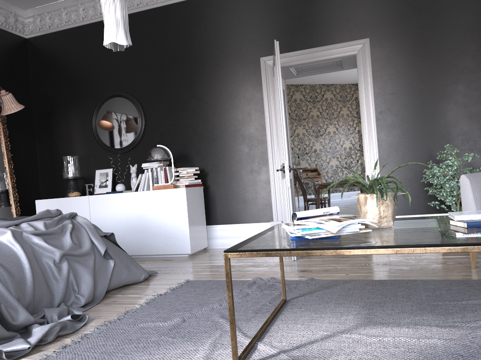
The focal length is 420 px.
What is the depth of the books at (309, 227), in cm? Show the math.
Edges: (282, 226), (360, 226)
Actual size: about 39.2 cm
Apparent size = 360 - 282 = 78 px
Distance from the camera = focal length * actual size / apparent size = 420 * 39.2 / 78 = 211.1 cm
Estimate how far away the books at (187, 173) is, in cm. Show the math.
Edges: (174, 174), (199, 172)
Actual size: about 34.3 cm
Apparent size = sqrt((199 - 174)^2 + (174 - 172)^2) = 25 px
Distance from the camera = focal length * actual size / apparent size = 420 * 34.3 / 25 = 576.2 cm
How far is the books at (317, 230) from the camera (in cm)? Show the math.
Edges: (283, 227), (364, 227)
Actual size: about 40.9 cm
Apparent size = 364 - 283 = 81 px
Distance from the camera = focal length * actual size / apparent size = 420 * 40.9 / 81 = 212.1 cm
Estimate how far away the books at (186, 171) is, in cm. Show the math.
Edges: (178, 172), (195, 169)
Actual size: about 23.4 cm
Apparent size = sqrt((195 - 178)^2 + (172 - 169)^2) = 17 px
Distance from the camera = focal length * actual size / apparent size = 420 * 23.4 / 17 = 578.1 cm
